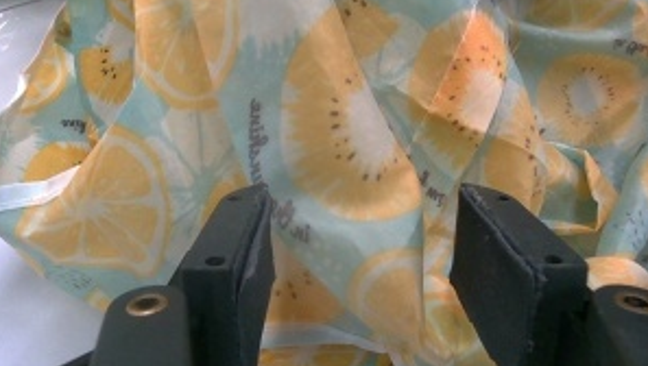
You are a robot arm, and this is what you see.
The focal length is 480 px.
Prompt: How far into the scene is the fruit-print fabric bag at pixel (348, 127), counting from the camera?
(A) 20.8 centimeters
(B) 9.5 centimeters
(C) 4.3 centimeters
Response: B

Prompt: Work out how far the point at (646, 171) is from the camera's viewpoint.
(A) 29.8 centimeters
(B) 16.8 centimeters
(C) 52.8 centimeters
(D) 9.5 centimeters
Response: B

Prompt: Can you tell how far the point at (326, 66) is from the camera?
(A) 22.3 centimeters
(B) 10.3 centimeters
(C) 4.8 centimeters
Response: B

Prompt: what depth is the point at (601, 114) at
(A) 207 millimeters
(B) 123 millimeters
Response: A

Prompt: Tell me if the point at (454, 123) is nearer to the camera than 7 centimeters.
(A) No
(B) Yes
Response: A

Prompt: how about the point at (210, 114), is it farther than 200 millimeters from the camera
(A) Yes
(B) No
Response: B

